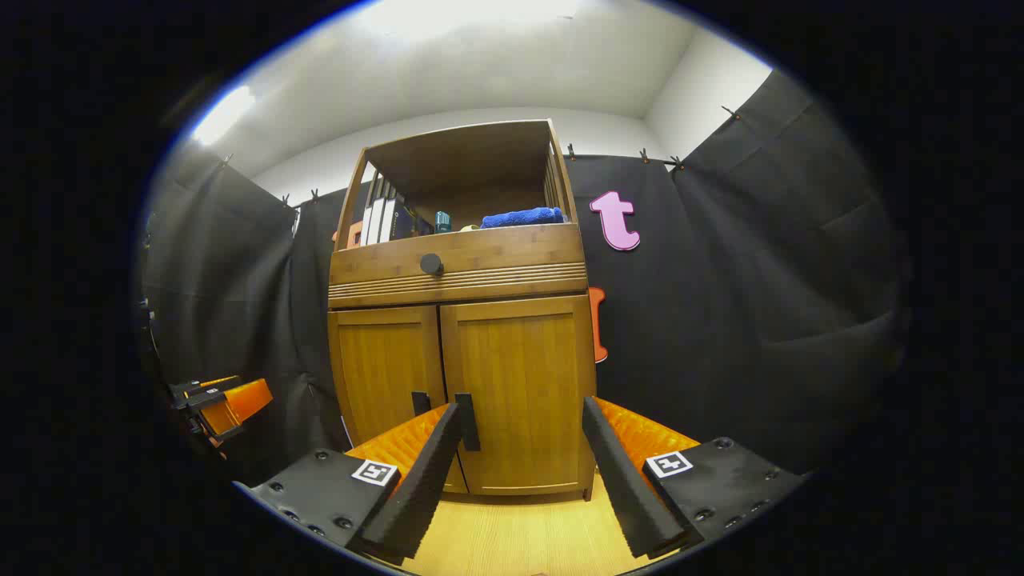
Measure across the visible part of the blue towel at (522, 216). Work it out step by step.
True size ≈ 17.7 cm
Edge pixels: (483, 220), (561, 214)
Size in pixels = √((561 − 483)² + (220 − 214)²) = 78 px
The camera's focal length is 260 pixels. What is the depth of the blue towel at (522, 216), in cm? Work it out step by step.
Depth = focal length × true size / size in pixels = 260 × 17.7 / 78 = 59.0 cm
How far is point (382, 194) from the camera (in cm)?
77.2
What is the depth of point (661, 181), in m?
1.014
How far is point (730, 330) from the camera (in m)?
0.784
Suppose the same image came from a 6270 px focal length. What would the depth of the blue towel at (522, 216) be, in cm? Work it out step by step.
Depth = focal length × true size / size in pixels = 6270 × 17.7 / 78 = 1422.8 cm
